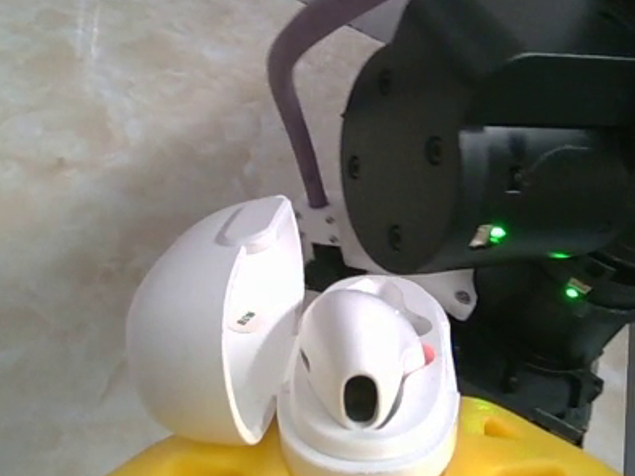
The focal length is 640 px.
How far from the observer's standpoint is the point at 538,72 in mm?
123

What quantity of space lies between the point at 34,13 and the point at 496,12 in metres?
0.46

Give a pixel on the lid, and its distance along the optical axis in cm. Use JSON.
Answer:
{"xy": [209, 332], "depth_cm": 6.4}

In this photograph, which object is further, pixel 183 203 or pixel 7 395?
pixel 183 203

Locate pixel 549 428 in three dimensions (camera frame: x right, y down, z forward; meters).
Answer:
(0.080, 0.065, 0.216)

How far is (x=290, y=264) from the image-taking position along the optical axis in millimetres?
84

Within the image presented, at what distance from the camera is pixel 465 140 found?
130 millimetres

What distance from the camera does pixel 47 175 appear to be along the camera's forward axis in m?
0.37

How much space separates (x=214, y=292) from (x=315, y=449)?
19mm

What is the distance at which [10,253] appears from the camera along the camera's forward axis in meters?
0.32

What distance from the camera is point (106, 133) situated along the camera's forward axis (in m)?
0.41

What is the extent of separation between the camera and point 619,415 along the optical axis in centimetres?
36.3

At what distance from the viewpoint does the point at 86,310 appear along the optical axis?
31.3 centimetres

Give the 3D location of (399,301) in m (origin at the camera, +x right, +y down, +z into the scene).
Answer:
(0.011, 0.008, 0.085)

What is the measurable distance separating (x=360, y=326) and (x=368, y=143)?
0.336 ft

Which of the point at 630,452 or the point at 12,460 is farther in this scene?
the point at 630,452

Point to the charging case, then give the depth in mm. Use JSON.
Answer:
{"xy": [360, 470], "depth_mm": 65}

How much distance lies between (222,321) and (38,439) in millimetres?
232

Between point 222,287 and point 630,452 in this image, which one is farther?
point 630,452
